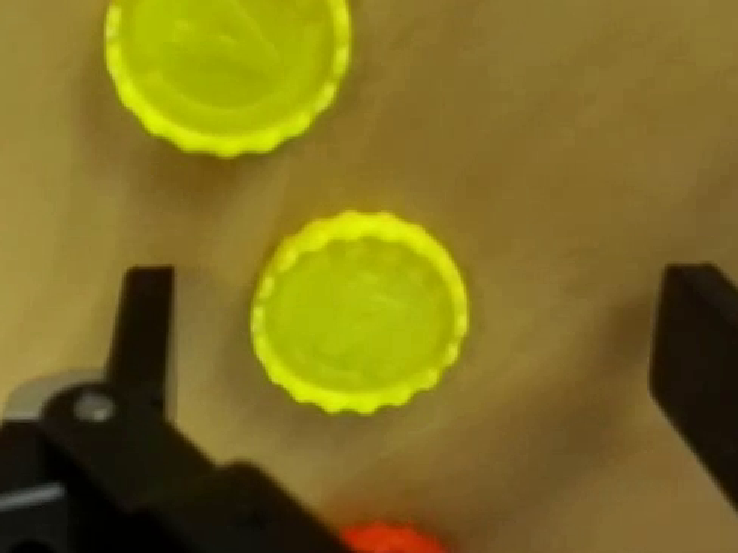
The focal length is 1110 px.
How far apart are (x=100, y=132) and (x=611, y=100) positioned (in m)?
0.071

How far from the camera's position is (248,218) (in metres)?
0.159

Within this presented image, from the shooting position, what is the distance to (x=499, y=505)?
0.628 ft

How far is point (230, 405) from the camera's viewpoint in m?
0.175

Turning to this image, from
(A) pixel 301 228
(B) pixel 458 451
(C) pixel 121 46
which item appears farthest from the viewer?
(B) pixel 458 451

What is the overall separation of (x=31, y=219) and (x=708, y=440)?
9.7 centimetres

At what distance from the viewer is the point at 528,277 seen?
17.0 cm

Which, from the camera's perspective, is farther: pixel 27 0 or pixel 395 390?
pixel 395 390

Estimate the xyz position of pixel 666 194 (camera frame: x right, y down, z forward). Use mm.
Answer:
(42, -12, 166)

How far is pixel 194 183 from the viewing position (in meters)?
0.155

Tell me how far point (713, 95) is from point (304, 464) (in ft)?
0.273

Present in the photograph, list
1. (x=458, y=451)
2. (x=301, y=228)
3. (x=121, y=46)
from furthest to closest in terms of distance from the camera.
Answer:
(x=458, y=451)
(x=301, y=228)
(x=121, y=46)

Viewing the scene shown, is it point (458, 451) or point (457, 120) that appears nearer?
point (457, 120)

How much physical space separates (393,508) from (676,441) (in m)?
0.046

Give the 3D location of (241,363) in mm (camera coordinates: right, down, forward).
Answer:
(-20, 13, 171)

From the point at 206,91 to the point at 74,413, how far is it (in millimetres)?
49

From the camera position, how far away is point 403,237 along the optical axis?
16.1 centimetres

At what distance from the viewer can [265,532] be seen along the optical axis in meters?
0.094

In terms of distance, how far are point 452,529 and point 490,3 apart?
0.296 ft

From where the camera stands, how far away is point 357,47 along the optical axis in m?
0.148

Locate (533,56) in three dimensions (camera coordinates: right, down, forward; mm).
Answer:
(22, -30, 153)

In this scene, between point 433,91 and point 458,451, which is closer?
point 433,91

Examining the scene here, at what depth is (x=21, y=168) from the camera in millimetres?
150
